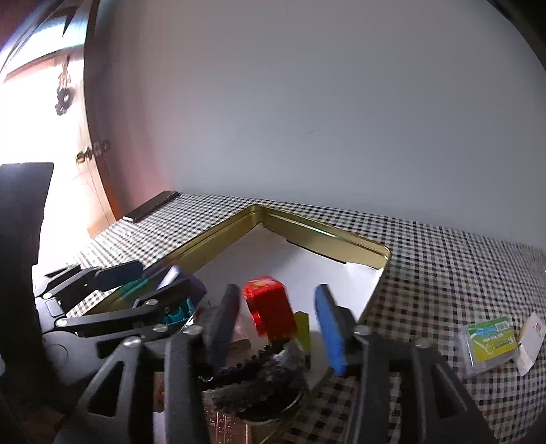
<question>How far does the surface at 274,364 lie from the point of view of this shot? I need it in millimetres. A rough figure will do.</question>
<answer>105mm</answer>
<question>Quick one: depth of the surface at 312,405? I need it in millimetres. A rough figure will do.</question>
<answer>117mm</answer>
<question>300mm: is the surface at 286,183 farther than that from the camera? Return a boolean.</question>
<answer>true</answer>
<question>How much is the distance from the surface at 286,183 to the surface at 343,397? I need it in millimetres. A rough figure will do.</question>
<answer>387mm</answer>
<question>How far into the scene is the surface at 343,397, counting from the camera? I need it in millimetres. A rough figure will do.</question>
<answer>118mm</answer>
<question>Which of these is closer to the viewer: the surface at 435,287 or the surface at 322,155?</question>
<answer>the surface at 435,287</answer>
